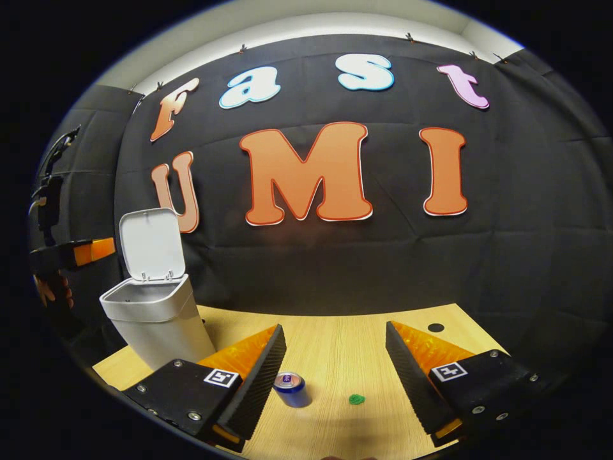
**Which sits further from the lens, the point at (468,127) or the point at (424,352)?**
point at (468,127)

**Of the point at (204,201) and the point at (329,167), which is a longer way from the camera?**
point at (204,201)

**Where along the depth axis is the point at (458,135), counting from the camera? Use centimeters.**
43.1

**Please report the distance between the lens and the point at (421,100). Use centimeters.**
43.0

**The point at (467,150) is less than 19 cm from camera, true? Answer yes or no.**
no

